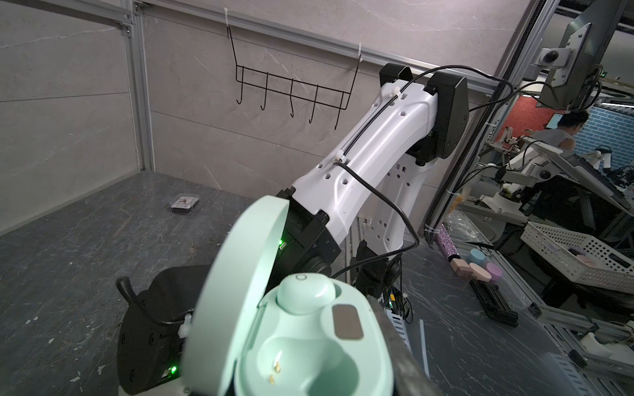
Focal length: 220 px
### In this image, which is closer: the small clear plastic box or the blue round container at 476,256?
Closer: the small clear plastic box

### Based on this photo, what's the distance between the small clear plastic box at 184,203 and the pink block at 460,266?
The distance is about 81.6 cm.

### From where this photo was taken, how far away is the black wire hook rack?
Roughly 65.7 cm from the viewpoint.

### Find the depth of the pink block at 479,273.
Estimated at 63.8 cm.

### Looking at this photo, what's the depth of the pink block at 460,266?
Around 65.3 cm.

